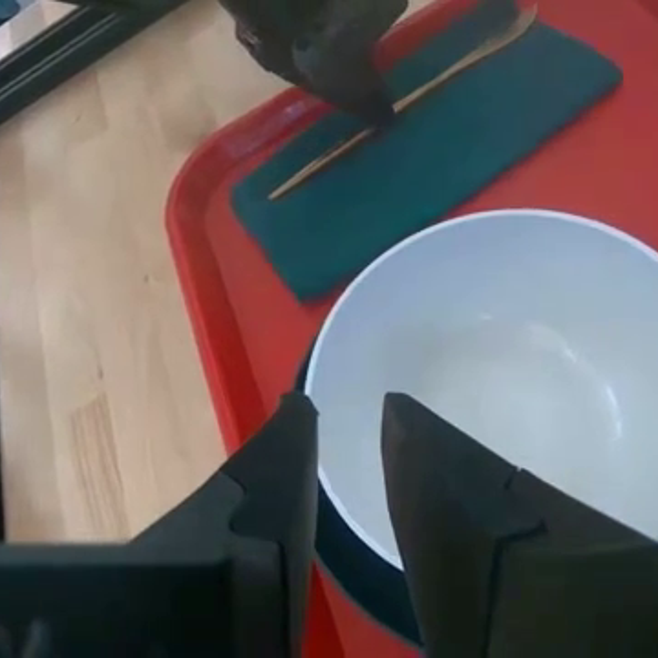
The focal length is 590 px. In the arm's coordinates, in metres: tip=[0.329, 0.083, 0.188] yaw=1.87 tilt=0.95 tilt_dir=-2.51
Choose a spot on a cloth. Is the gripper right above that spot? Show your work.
Cloth: pixel (481, 121)
Spot straight below the gripper: (506, 566)
Error right in the picture ≈ 0.029 m, after correcting for the viewing angle (in raw pixels, the point is left of the landing spot)
Error up in the picture ≈ 0.256 m
Picture right, in the arm's axes = (cos(yaw), sin(yaw)) = (cos(1.87), sin(1.87)) = (-0.295, 0.956)
Picture up, in the arm's axes = (-sin(yaw), cos(yaw)) = (-0.956, -0.295)
Move = error right * picture right + error up * picture up = 0.029 * (-0.295, 0.956) + 0.256 * (-0.956, -0.295) = (-0.253, -0.048) m
New position = tip + move = (0.329, 0.083) + (-0.253, -0.048) = (0.076, 0.035) m
Length of the move = sqrt((-0.253)^2 + (-0.048)^2) = 0.258 m
Lined up (within 0.02 m)? 0.258 >= 0.02, so no
